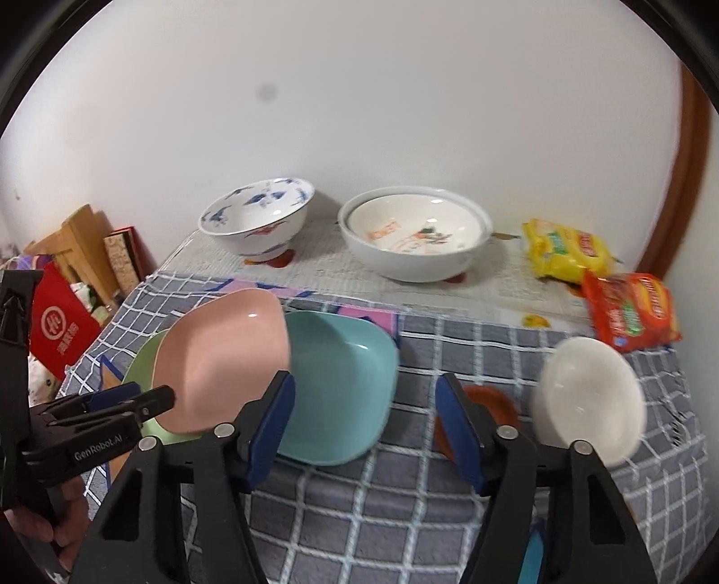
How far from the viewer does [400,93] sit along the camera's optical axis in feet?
1.02

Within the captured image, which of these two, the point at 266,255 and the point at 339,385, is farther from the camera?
the point at 266,255

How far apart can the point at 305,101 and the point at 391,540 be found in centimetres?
53.6

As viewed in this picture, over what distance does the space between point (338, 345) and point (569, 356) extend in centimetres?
22.7

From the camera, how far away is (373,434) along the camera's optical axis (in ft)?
0.62

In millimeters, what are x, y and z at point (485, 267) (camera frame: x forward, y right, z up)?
(363, 169, 55)

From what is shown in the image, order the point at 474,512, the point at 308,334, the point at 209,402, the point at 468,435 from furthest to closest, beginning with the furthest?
the point at 308,334, the point at 209,402, the point at 474,512, the point at 468,435

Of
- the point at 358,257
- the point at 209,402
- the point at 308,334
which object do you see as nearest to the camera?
the point at 209,402

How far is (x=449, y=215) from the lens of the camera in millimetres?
387

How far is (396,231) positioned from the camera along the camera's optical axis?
0.41m

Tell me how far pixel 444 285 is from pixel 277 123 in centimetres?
36.7

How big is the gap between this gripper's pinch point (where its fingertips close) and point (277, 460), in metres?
0.12

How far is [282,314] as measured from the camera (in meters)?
0.22

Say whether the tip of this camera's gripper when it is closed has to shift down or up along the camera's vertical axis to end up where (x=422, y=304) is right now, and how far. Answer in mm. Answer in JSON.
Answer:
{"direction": "up", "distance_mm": 38}

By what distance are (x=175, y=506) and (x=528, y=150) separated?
0.51 metres

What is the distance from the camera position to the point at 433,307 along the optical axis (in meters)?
0.30

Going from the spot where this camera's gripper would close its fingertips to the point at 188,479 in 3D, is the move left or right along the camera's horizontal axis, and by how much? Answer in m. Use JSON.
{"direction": "left", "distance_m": 0.053}

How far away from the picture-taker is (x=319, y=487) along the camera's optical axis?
0.553 ft

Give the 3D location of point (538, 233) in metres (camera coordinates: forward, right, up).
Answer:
(0.337, 0.252, 0.105)

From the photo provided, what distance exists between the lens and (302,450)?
0.632ft

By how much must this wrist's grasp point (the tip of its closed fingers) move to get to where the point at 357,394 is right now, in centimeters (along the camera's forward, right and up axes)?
(11.0, -0.8, -4.3)

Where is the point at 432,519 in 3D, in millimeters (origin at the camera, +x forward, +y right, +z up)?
(152, 49, -154)

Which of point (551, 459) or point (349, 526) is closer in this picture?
point (551, 459)

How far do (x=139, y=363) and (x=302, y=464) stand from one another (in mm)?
222

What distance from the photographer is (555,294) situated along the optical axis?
0.32 m

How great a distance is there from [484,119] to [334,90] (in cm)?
22.7

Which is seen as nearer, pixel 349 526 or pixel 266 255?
pixel 349 526
